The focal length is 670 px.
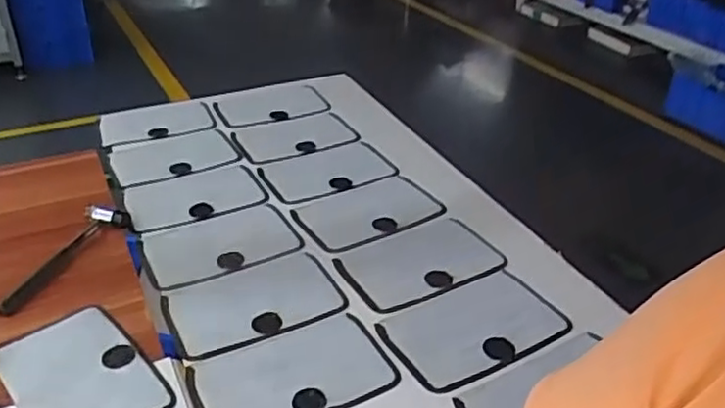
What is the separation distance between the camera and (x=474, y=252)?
94.3cm

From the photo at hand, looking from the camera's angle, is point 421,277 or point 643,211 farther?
point 643,211

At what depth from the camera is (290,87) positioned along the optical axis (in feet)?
4.44

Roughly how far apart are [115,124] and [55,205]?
0.781 feet

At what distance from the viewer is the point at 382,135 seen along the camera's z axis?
3.967 feet

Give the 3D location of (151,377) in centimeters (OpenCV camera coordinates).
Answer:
(-24.0, 19.7, 76.7)

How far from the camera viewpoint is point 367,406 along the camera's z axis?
0.74 metres

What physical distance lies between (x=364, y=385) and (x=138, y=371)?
26.1 cm

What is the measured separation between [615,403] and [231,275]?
69.7 cm

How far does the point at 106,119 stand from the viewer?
124.9 centimetres

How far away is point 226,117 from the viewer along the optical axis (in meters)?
1.31

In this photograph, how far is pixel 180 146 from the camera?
1.19 metres

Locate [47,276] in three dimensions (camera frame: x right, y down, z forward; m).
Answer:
(-0.420, 0.096, 0.899)

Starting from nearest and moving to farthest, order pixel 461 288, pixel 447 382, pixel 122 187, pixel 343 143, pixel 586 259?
pixel 447 382 → pixel 461 288 → pixel 122 187 → pixel 343 143 → pixel 586 259

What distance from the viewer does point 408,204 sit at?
104.8 cm

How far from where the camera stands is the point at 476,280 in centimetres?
90.3

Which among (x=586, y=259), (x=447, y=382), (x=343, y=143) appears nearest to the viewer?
(x=447, y=382)

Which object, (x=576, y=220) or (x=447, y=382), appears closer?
(x=447, y=382)

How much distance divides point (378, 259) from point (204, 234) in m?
0.26

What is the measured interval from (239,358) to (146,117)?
64.4 cm

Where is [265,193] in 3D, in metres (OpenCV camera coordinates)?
(-0.155, -0.016, 1.076)

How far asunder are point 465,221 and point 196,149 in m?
0.49
